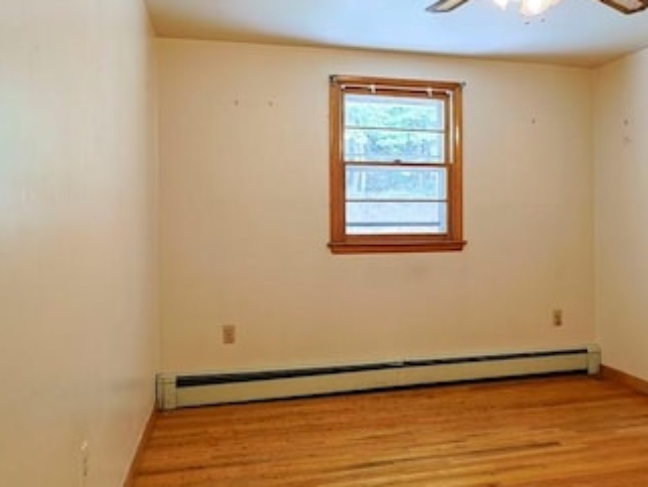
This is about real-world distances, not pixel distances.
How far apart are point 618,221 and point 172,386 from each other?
3170 mm

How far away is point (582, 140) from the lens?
4.16 m

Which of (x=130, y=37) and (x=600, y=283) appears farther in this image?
(x=600, y=283)

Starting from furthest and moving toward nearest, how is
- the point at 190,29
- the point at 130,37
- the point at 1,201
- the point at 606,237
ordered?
the point at 606,237 → the point at 190,29 → the point at 130,37 → the point at 1,201

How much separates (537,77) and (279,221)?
2.16 metres

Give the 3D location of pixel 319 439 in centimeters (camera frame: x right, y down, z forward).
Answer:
(0, 101, 309)

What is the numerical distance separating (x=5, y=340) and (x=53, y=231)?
360mm

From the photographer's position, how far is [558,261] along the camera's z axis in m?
4.16

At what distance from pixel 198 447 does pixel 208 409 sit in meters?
0.60

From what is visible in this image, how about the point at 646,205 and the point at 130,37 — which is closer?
the point at 130,37

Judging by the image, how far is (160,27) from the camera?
11.2 ft

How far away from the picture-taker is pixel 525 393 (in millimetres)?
3763

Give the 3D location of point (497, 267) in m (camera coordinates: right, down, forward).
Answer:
(1.26, 0.17, 4.08)

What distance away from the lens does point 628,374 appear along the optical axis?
12.7ft

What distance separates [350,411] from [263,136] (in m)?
1.79

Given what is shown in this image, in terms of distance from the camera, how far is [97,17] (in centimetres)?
192

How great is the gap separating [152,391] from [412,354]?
5.45ft

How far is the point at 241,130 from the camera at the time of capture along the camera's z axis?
12.2 ft

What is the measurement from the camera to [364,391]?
3.85 meters

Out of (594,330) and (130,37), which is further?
(594,330)

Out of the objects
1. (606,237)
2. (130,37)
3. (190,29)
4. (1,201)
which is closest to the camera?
(1,201)

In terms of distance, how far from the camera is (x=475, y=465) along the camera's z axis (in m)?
2.69

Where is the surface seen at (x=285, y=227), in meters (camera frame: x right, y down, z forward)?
(-0.23, -0.11, 3.80)
